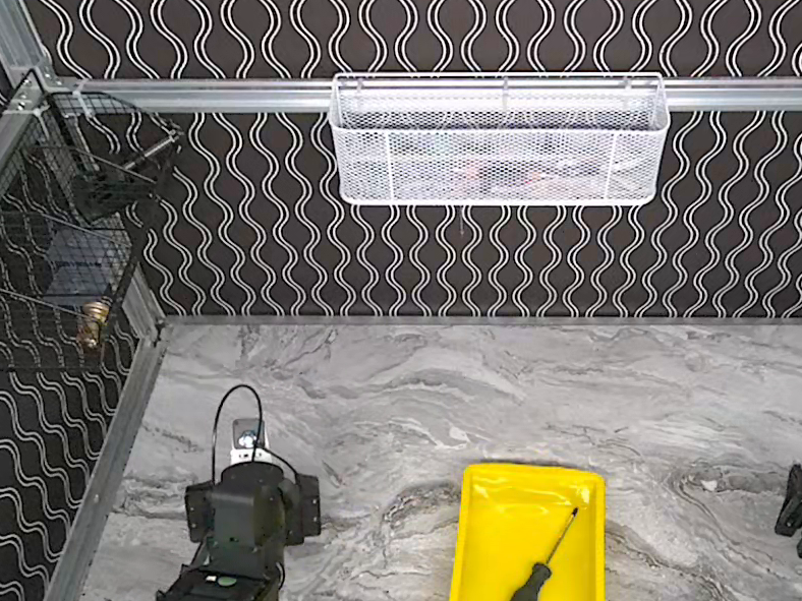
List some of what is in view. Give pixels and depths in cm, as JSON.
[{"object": "yellow plastic bin", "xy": [511, 519], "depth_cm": 100.5}]
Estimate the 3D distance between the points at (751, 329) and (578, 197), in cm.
45.6
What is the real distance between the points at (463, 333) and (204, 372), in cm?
40.6
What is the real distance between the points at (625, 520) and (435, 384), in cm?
34.7
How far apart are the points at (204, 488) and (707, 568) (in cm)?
61.6
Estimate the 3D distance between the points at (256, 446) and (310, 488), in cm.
10.3
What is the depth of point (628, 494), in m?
1.028
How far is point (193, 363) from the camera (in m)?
1.177
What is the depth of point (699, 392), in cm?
114.2
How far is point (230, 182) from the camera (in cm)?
107.3
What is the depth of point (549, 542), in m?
0.985
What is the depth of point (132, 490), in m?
1.032
